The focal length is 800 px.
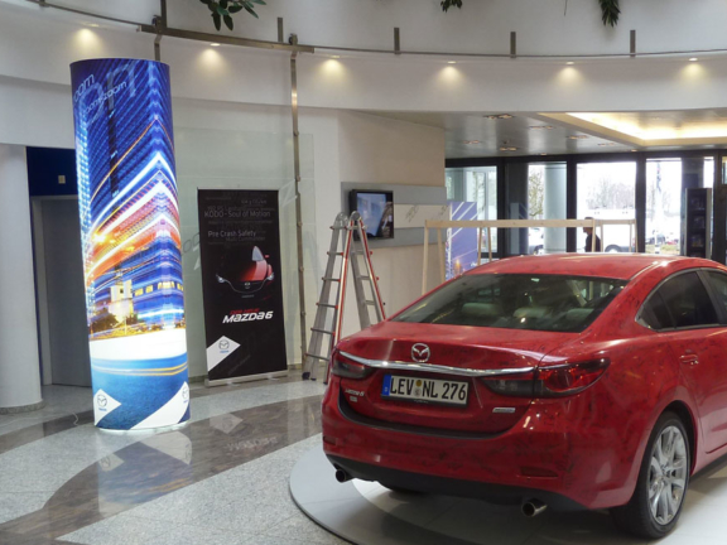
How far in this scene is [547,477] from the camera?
295 cm

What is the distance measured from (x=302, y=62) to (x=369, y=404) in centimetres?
545

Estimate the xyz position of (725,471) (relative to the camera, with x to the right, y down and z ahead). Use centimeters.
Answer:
(196, 108, 437)

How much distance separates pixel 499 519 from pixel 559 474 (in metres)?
0.88

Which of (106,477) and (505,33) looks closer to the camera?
(106,477)

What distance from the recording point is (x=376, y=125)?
9.19 metres

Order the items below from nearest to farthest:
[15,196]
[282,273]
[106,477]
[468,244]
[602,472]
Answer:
[602,472] → [106,477] → [15,196] → [282,273] → [468,244]

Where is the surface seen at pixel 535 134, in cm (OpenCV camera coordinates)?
(255, -205, 1191)

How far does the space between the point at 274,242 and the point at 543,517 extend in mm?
4566

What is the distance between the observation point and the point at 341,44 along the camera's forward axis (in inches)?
319

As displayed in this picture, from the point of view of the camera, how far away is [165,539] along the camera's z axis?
11.9 ft

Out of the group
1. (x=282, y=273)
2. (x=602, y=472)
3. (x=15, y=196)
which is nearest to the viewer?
(x=602, y=472)

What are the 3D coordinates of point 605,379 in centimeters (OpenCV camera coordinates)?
(92, 40, 306)

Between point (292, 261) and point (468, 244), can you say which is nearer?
point (292, 261)

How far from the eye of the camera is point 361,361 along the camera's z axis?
3.40 metres

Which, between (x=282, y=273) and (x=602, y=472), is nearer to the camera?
(x=602, y=472)

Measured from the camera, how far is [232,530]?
12.2 ft

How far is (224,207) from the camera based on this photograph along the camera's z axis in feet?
24.2

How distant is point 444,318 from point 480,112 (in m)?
5.79

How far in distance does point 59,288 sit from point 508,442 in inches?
234

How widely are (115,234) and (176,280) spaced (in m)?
0.55

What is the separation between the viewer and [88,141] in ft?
18.4

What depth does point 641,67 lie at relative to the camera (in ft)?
29.5
